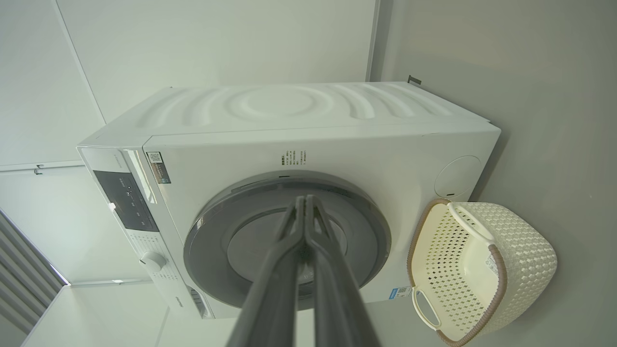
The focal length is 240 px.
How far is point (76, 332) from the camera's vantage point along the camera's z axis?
1170 millimetres

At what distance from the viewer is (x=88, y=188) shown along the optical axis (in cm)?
107.1

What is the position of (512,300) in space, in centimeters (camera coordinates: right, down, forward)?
(32.3, 20.1, 36.1)

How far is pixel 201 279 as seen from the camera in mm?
508

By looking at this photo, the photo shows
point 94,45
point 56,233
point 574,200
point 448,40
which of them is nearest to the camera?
point 574,200

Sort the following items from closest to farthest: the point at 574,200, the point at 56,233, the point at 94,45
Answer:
the point at 574,200 < the point at 94,45 < the point at 56,233

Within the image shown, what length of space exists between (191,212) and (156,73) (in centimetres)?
70.5

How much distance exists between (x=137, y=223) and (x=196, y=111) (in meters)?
0.260

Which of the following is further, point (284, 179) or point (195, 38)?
point (195, 38)

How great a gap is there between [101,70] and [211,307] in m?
0.924

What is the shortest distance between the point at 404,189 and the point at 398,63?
0.620 m

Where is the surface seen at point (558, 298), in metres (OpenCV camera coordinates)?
(0.431, 0.216, 0.385)

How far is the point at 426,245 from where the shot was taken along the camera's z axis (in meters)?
0.597

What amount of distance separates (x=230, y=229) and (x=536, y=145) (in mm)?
587

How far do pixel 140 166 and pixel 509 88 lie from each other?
28.09 inches

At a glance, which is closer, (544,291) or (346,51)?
(544,291)

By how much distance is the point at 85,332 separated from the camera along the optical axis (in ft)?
3.863

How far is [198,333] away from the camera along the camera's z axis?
4.004ft

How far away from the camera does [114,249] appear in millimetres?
1277

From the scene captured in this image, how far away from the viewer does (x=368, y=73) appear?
0.981m

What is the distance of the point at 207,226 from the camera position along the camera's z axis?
1.421 ft

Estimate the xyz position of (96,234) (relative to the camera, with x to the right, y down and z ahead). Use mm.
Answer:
(-1090, 321, 1209)
